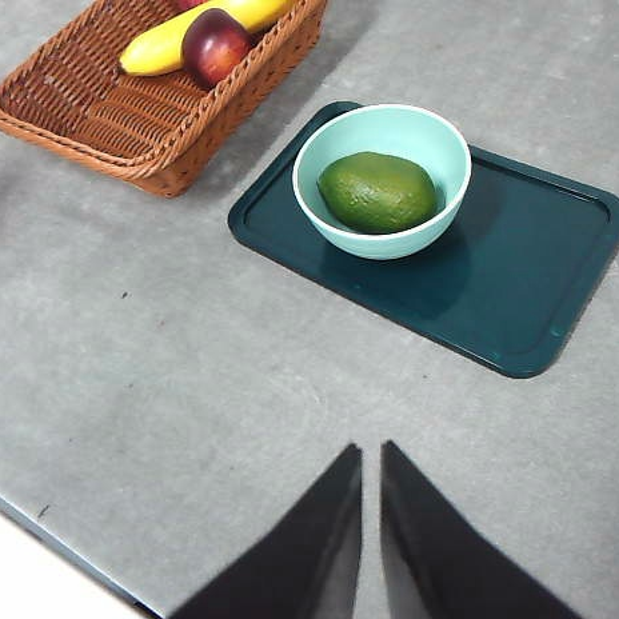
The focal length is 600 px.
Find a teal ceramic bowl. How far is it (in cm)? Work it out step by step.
Pixel: (444, 140)
Endpoints: (305, 140), (456, 215)
Span in the image = sqrt((456 - 305)**2 + (215 - 140)**2) = 169 px
True span ~ 11.8 cm
Distance = focal length * true span / span in the image = 600 * 11.8 / 169 = 41.9 cm
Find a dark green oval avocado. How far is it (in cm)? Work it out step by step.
Pixel: (376, 191)
Endpoints: (320, 193), (436, 193)
Span in the image = 436 - 320 = 116 px
True span ~ 8.1 cm
Distance = focal length * true span / span in the image = 600 * 8.1 / 116 = 41.9 cm
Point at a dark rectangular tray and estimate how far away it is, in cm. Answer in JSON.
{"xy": [539, 272], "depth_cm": 41.4}
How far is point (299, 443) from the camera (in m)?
0.376
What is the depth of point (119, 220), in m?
0.490
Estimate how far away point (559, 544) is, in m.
0.330
